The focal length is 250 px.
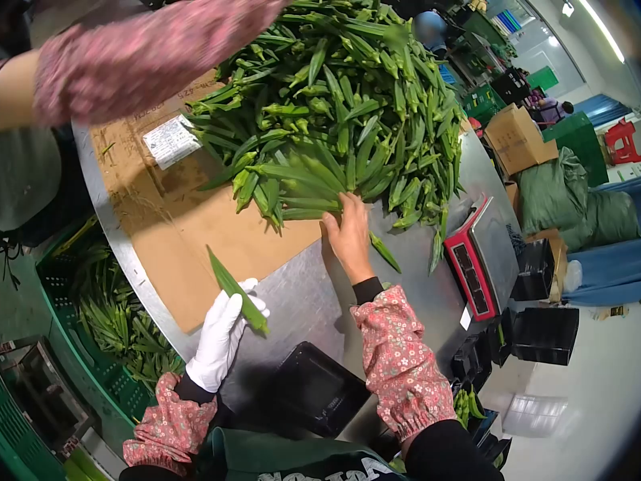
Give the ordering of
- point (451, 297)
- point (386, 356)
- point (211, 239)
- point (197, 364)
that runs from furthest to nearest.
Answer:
point (451, 297) > point (211, 239) > point (386, 356) > point (197, 364)

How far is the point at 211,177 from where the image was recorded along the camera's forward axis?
40.8cm

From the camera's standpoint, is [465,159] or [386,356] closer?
[386,356]

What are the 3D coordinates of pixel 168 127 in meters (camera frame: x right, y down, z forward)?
(-0.301, -0.229, 0.388)

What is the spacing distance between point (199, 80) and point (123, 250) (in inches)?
16.01

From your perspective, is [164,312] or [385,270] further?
[385,270]

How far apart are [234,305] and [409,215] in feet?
1.383

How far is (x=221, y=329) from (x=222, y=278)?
7.2cm

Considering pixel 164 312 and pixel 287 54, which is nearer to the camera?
pixel 164 312

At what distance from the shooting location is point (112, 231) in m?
0.324

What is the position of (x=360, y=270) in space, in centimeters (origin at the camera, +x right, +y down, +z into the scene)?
(6.4, 4.8, 39.1)

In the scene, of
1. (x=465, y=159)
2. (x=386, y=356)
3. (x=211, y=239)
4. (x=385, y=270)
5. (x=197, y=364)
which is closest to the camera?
(x=197, y=364)

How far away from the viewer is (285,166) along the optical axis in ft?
1.378

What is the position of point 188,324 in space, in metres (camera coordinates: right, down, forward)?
(-0.209, 0.135, 0.335)

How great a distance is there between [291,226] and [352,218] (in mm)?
116

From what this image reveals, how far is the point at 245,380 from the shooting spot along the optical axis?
37.6 centimetres

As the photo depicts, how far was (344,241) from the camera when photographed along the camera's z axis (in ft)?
1.320

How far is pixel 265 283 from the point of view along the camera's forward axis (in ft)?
1.389

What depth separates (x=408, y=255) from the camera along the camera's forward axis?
0.568 m

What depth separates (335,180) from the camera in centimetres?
45.8

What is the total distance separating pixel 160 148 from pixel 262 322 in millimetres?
374

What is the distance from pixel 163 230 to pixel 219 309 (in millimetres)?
180

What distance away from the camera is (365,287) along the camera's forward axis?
39.8cm
